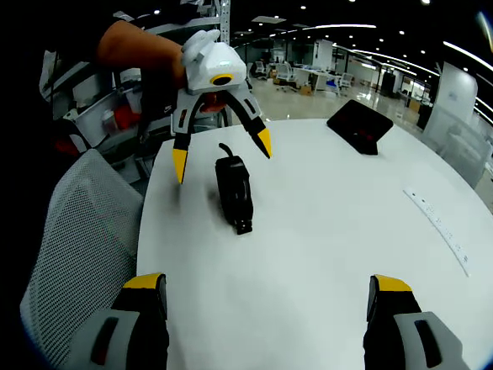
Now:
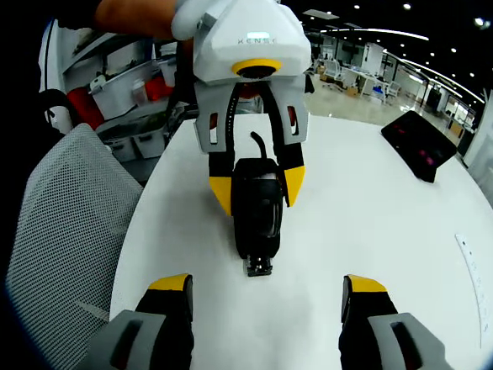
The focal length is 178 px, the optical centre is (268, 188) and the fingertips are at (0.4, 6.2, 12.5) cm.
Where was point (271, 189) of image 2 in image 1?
[240, 171]
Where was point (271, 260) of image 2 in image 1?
[250, 220]
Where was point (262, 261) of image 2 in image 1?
[244, 221]
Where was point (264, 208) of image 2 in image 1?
[238, 183]
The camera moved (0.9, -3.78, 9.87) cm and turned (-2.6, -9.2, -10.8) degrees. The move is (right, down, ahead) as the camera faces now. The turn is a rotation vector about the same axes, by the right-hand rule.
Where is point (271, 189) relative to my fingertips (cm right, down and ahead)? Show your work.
In image 1: (240, 171)
Lens distortion: small
With the camera's turn undone = (240, 171) rotated by (2.6, 9.2, 10.8) degrees = (273, 161)
Disparity in y = 161 − 189 = -28 px
Pixels from centre = 161 − 188 = -27 px
Depth = (focal length × move down − pixels from centre × move ahead) / disparity = (178 × (-3.78) − (-27) × 9.87) / (-28) = (-672.84 − (-266.49)) / (-28) = -406.35 / (-28) = 14.5 cm
Right of the camera = (x − centre x) × depth / focal length = (271 − 268) × 14.5 / 178 = 0.2 cm
Down from the camera = (y − centre y) × depth / focal length = (189 − 188) × 14.5 / 178 = 0.1 cm
From the fingertips = (right, down, depth) − fingertips = (0.2, 0.1, 14.5) − (0.4, 6.2, 12.5) = (-0.2, -6.1, 2.0) cm
Between the fingers? no
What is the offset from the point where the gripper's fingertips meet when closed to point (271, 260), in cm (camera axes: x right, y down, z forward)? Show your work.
In image 1: (250, 220)
Lens distortion: small
With the camera's turn undone = (250, 220) rotated by (2.6, 9.2, 10.8) degrees = (274, 210)
Disparity in y = 210 − 260 = -50 px
Pixels from centre = 210 − 188 = 22 px
Depth = (focal length × move down − pixels from centre × move ahead) / disparity = (178 × (-3.78) − 22 × 9.87) / (-50) = (-672.84 − 217.14) / (-50) = -889.98 / (-50) = 17.8 cm
Right of the camera ≈ 0.4 cm
Down from the camera ≈ 7.6 cm
From the fingertips = (right, down, depth) − fingertips = (0.4, 7.6, 17.8) − (0.4, 6.2, 12.5) = (0.0, 1.4, 5.3) cm
Between the fingers? no
